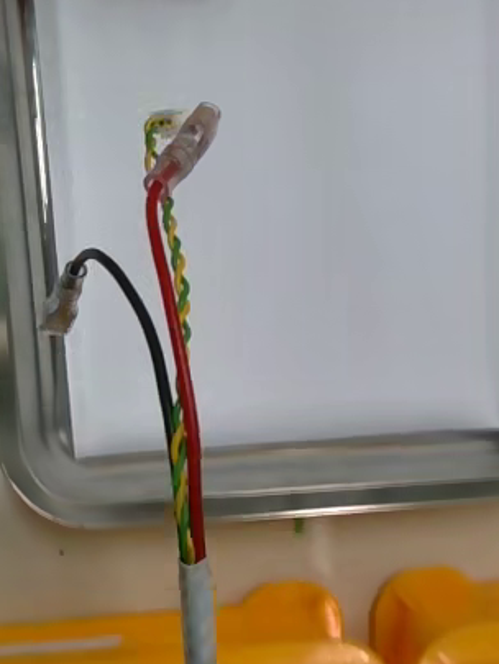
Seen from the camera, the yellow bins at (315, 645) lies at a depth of 23.4 centimeters.
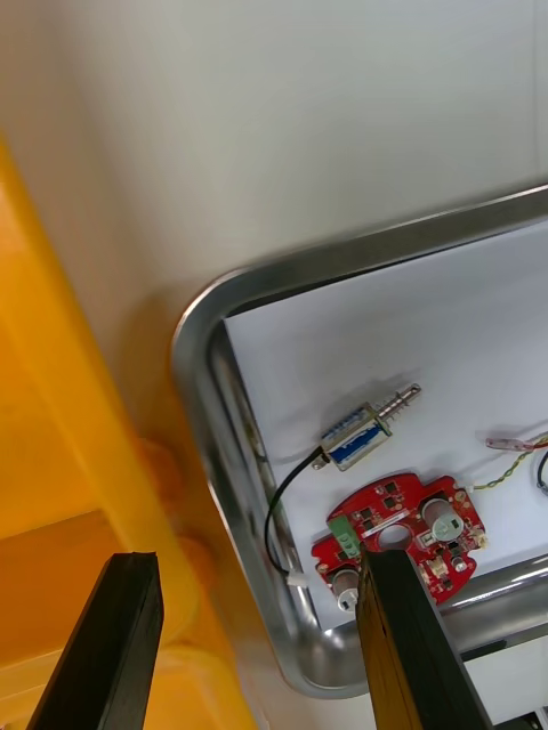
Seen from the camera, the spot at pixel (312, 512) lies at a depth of 23.8 centimeters.
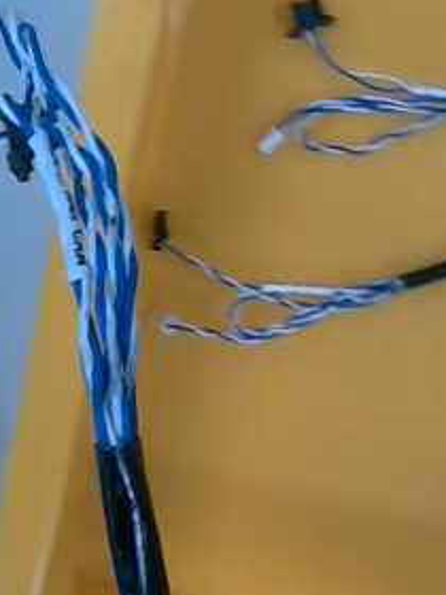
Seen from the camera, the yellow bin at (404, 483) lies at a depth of 29.8 centimeters.
